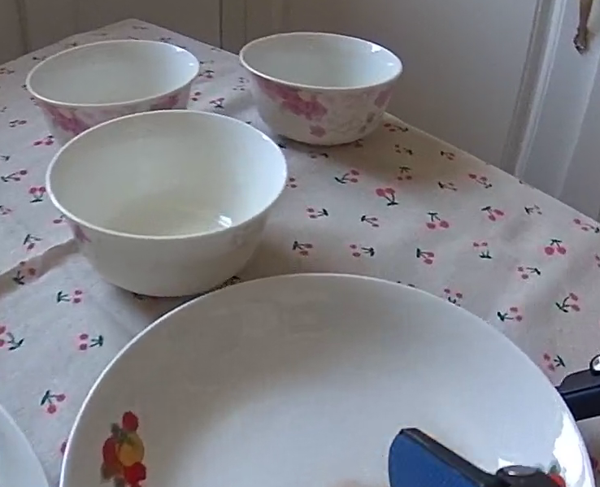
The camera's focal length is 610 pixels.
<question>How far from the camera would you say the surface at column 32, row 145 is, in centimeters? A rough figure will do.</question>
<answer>About 39 cm.</answer>
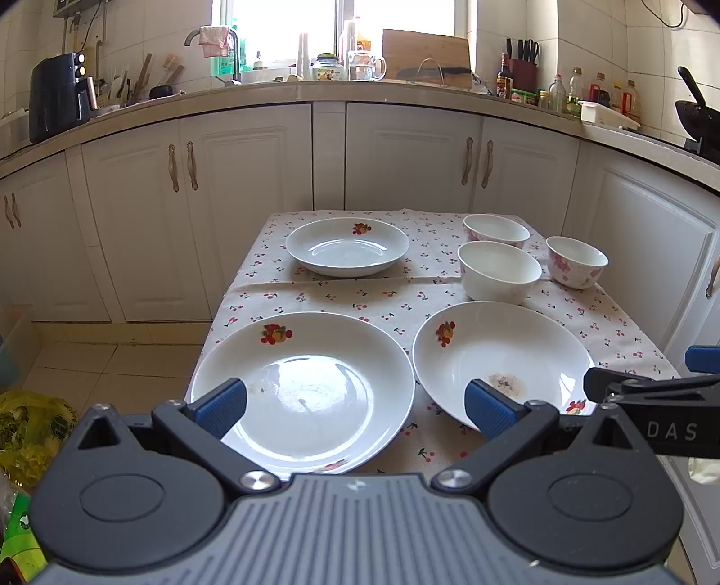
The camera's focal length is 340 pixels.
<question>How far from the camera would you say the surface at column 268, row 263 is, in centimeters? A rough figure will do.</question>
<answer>About 49 cm.</answer>
